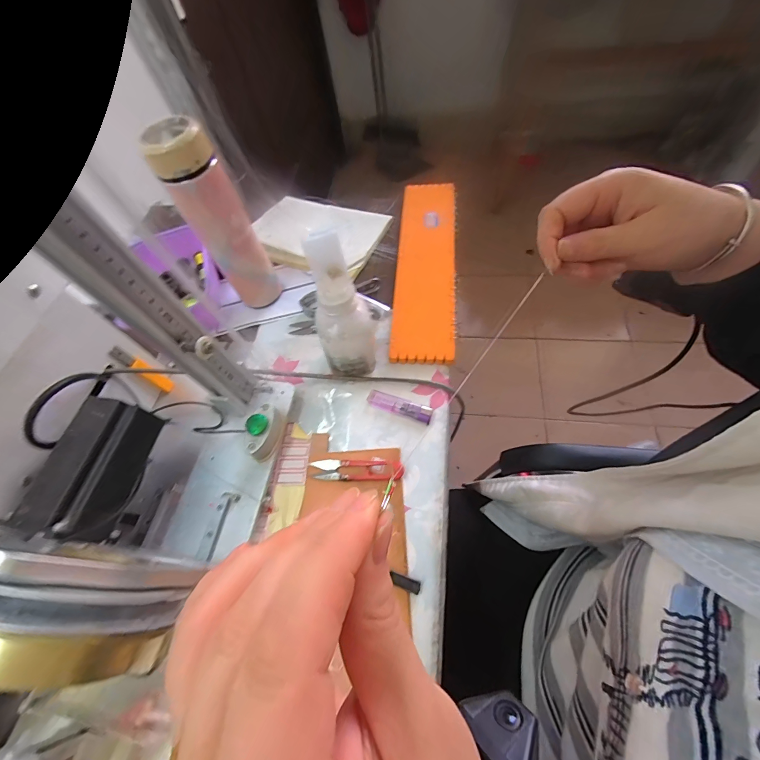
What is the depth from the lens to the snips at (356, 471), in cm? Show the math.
Edge pixels: (309, 468), (403, 468)
Actual size across the view ≈ 10.1 cm
Size in pixels = 403 - 309 = 94 px
Focal length ≈ 340 px
Depth = focal length · actual size / size in pixels = 340 · 10.1 / 94 = 36.5 cm
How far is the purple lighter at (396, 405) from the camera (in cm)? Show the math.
Edge pixels: (368, 396), (431, 418)
Actual size across the view ≈ 7.8 cm
Size in pixels = √((431 - 368)² + (418 - 396)²) = 67 px
Depth = focal length · actual size / size in pixels = 340 · 7.8 / 67 = 39.6 cm
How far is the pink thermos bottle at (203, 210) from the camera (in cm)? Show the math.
Edge pixels: (160, 120), (267, 307)
Actual size across the view ≈ 25.8 cm
Size in pixels = √((267 - 160)² + (307 - 120)²) = 215 px
Depth = focal length · actual size / size in pixels = 340 · 25.8 / 215 = 40.8 cm
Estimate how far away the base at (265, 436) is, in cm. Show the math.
Edge pixels: (264, 404), (264, 460)
Actual size across the view ≈ 6.0 cm
Size in pixels = 460 - 404 = 56 px
Depth = focal length · actual size / size in pixels = 340 · 6.0 / 56 = 36.4 cm
